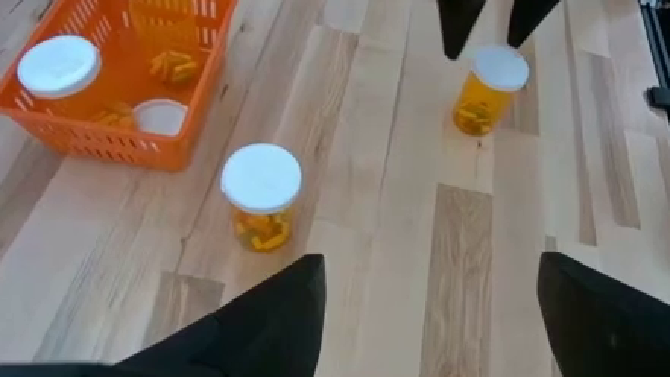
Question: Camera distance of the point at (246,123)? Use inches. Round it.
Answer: Maybe 15 inches.

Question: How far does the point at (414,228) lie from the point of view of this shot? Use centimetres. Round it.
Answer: About 36 centimetres from the camera.

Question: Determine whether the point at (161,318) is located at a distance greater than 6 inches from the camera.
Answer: yes

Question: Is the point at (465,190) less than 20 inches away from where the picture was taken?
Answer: yes

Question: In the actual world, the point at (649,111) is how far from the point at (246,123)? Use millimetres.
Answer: Around 388 millimetres, point to point.

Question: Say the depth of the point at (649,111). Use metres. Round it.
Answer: 0.46 metres, roughly.

